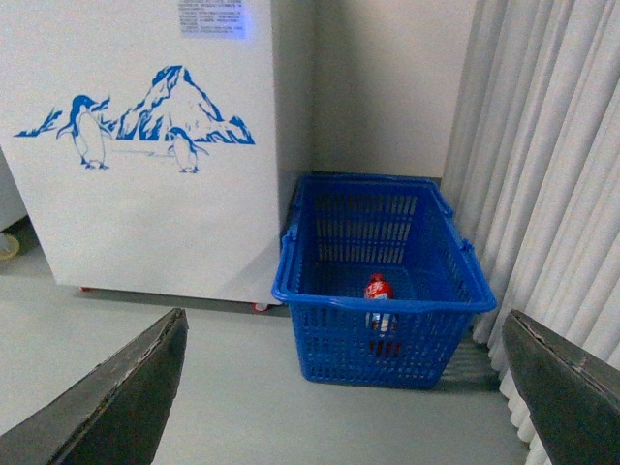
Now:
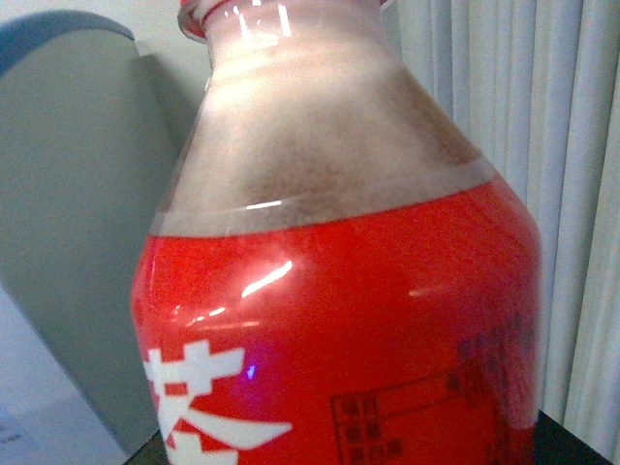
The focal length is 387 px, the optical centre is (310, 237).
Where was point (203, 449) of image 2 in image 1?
out of view
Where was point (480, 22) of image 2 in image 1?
out of view
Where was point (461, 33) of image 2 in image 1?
out of view
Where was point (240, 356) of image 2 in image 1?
out of view
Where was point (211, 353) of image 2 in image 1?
out of view
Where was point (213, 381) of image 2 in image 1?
out of view
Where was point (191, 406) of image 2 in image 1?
out of view
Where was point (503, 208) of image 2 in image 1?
out of view
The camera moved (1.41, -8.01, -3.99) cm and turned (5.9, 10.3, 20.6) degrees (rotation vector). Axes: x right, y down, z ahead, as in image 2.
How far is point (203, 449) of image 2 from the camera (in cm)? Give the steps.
In image 1: out of view, so can't triangulate
Depth by eye ~ 6.4 cm
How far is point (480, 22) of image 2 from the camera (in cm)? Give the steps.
In image 1: out of view, so can't triangulate
Depth by eye ~ 41.8 cm
